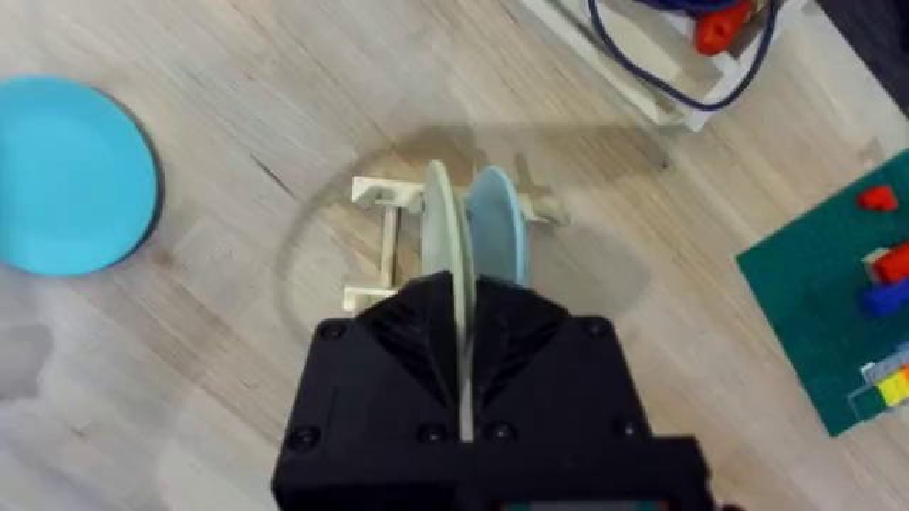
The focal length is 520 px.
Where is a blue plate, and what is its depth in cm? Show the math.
Location: (77, 162)
Endpoints: (79, 84), (79, 274)
Size in pixels = 274 - 84 = 190 px
Real size ≈ 11.1 cm
Distance = focal length * real size / size in pixels = 520 * 11.1 / 190 = 30.4 cm
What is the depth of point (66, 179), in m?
0.303
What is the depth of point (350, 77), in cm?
31.1
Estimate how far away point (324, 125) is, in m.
0.315
